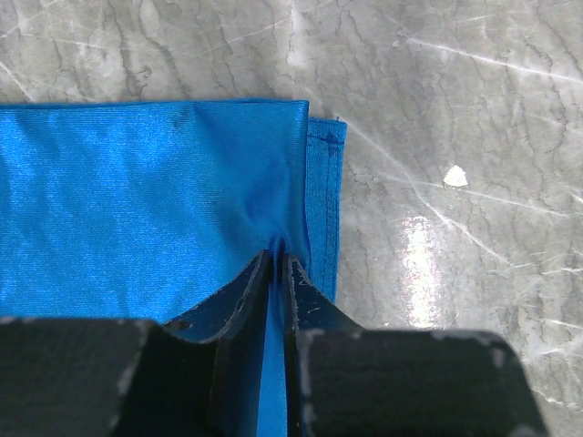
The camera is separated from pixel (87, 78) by 15.1 cm.
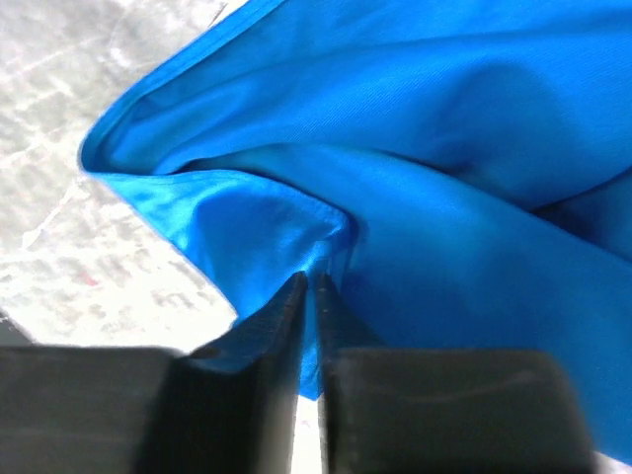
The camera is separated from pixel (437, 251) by 12.8 cm.
